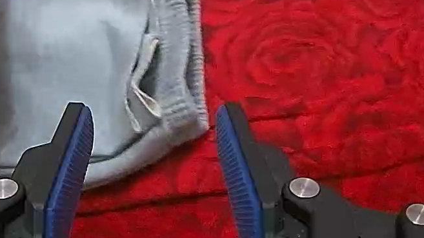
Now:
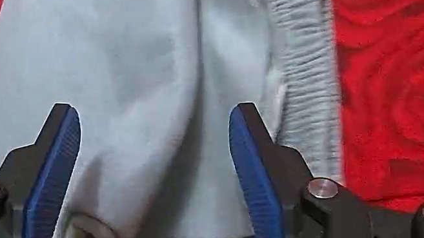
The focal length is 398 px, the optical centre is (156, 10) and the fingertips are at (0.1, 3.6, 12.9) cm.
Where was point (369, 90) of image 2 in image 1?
[228, 52]
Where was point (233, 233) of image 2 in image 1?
[125, 140]
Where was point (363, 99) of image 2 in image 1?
[223, 58]
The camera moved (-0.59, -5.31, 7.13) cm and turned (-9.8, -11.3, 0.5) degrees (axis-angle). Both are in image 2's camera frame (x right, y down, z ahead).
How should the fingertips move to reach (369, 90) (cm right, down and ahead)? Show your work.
Match in image 1: (228, 52)
Lens distortion: too large to triangulate
Estimated depth ≈ 16.5 cm
Right of the camera ≈ 10.0 cm
Down from the camera ≈ 3.8 cm
From the fingertips = (right, down, depth) - fingertips = (10.0, 3.8, 16.5) - (0.1, 3.6, 12.9) = (9.9, 0.2, 3.6) cm
Between the fingers? no
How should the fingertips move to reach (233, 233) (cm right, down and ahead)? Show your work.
Match in image 1: (125, 140)
Lens distortion: too large to triangulate
Estimated depth ≈ 13.8 cm
Right of the camera ≈ 3.1 cm
Down from the camera ≈ 8.9 cm
From the fingertips = (right, down, depth) - fingertips = (3.1, 8.9, 13.8) - (0.1, 3.6, 12.9) = (3.0, 5.3, 0.9) cm
Between the fingers? no
